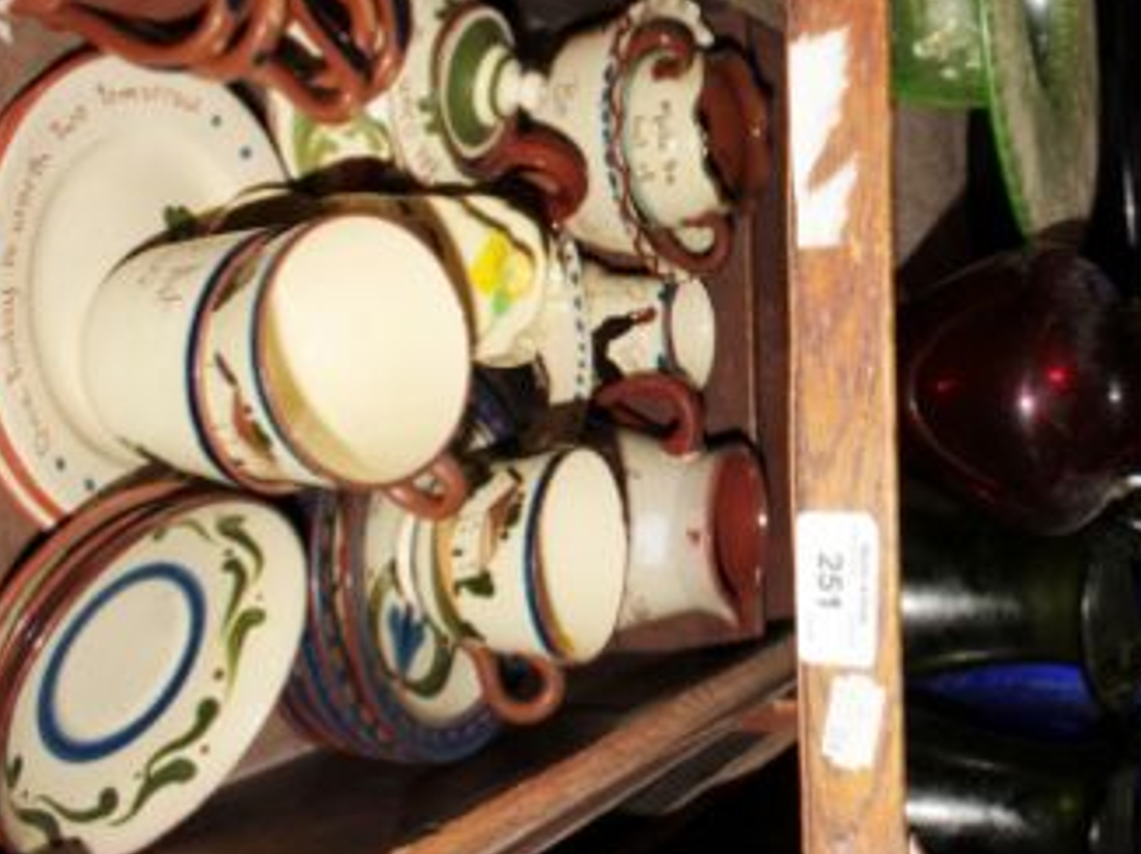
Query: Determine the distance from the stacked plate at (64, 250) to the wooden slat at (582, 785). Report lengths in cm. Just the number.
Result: 30.1
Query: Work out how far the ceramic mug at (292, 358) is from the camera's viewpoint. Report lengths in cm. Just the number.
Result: 83.4
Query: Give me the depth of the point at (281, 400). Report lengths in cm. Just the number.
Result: 82.1
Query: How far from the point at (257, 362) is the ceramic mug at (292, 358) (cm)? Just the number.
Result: 2.4
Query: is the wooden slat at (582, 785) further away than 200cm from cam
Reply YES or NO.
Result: NO
